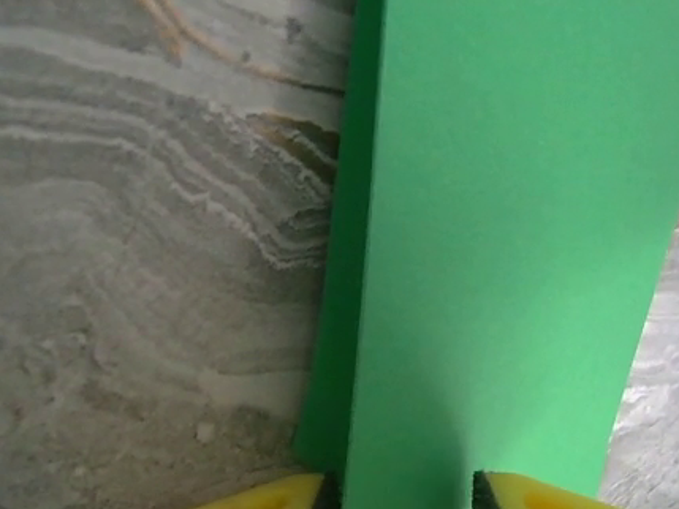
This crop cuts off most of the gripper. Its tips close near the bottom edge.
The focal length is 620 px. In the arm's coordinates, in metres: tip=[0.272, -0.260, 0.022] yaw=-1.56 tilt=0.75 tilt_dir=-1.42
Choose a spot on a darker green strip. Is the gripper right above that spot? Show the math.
Darker green strip: pixel (330, 351)
Where the gripper would land: (399, 501)
Gap right in the picture ≈ -0.007 m
Gap up in the picture ≈ 0.026 m
Picture right, in the arm's axes = (cos(yaw), sin(yaw)) = (cos(-1.56), sin(-1.56)) = (0.011, -1.000)
Picture up, in the arm's axes = (-sin(yaw), cos(yaw)) = (1.000, 0.011)
Move = gap right · picture right + gap up · picture up = -0.007 · (0.011, -1.000) + 0.026 · (1.000, 0.011) = (0.026, 0.007) m
Goal = tip + move = (0.272, -0.260) + (0.026, 0.007) = (0.298, -0.253) m
Distance to move = √(0.026² + 0.007²) = 0.027 m
Lined up (within 0.02 m)? 0.027 ≥ 0.02, so no
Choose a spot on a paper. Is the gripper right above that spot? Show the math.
Paper: pixel (532, 177)
Where the gripper would land: (399, 501)
Gap right in the picture ≈ 0.028 m
Gap up in the picture ≈ 0.046 m
Picture right, in the arm's axes = (cos(yaw), sin(yaw)) = (cos(-1.56), sin(-1.56)) = (0.011, -1.000)
Picture up, in the arm's axes = (-sin(yaw), cos(yaw)) = (1.000, 0.011)
Move = gap right · picture right + gap up · picture up = 0.028 · (0.011, -1.000) + 0.046 · (1.000, 0.011) = (0.046, -0.027) m
Goal = tip + move = (0.272, -0.260) + (0.046, -0.027) = (0.318, -0.287) m
Distance to move = √(0.046² + (-0.027)²) = 0.053 m
Lined up (within 0.02 m)? 0.053 ≥ 0.02, so no
